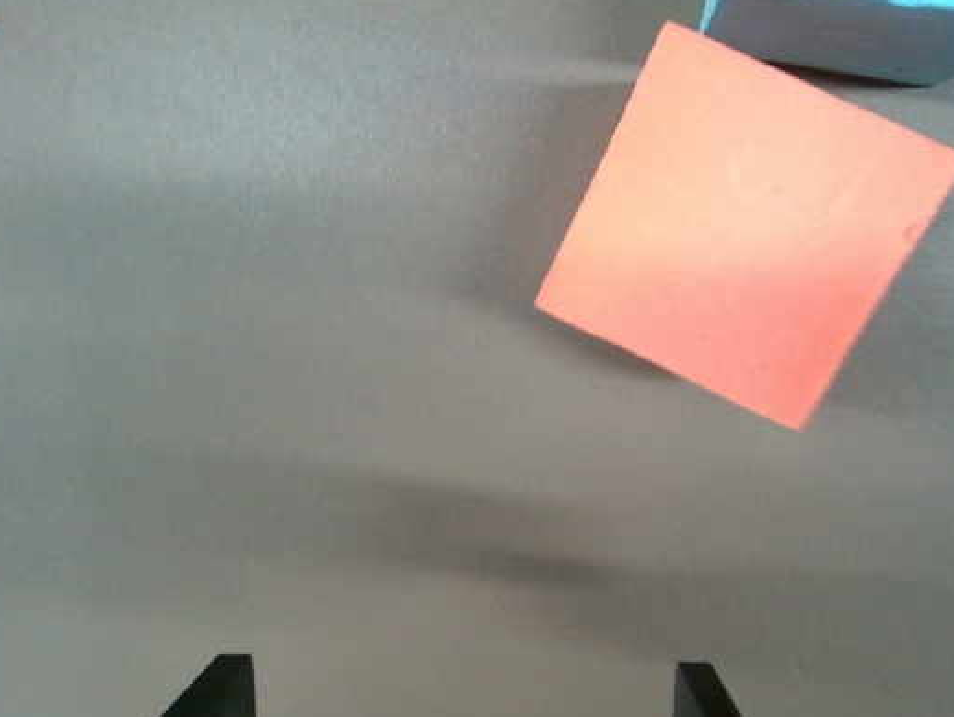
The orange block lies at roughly 13.9 centimeters from the camera.
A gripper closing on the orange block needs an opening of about 6.1 centimeters.
